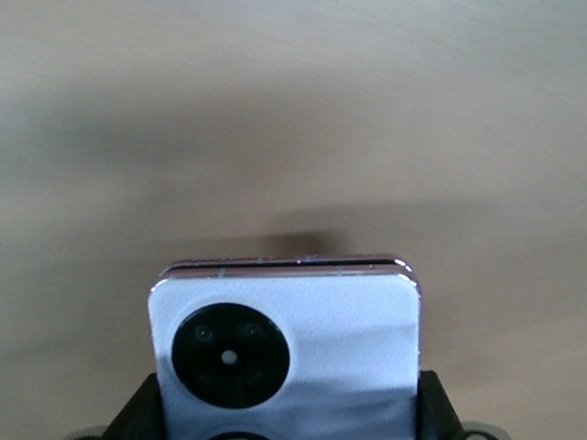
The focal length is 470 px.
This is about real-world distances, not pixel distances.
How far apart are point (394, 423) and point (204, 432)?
54 millimetres

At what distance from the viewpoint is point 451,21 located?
0.505 feet

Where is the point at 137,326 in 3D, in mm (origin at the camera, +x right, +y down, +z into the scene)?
(-62, 43, 192)

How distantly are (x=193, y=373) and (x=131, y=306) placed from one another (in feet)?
0.225

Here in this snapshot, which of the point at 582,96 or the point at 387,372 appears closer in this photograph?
the point at 387,372

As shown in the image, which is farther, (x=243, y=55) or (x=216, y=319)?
(x=243, y=55)

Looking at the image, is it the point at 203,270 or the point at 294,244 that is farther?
the point at 294,244

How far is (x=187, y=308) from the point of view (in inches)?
5.03

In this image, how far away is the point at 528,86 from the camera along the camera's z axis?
0.527ft

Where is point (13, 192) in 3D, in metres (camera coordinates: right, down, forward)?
(-0.100, -0.010, 0.174)

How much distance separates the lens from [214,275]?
0.420 ft

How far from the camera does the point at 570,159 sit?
0.169 m

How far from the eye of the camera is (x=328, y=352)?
5.07 inches

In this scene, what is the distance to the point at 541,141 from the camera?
0.167m

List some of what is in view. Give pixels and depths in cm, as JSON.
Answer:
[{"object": "phone", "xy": [285, 346], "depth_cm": 12.8}]

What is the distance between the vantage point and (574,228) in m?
0.177

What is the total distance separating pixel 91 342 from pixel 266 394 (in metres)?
0.097

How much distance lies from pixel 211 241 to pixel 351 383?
0.255 feet
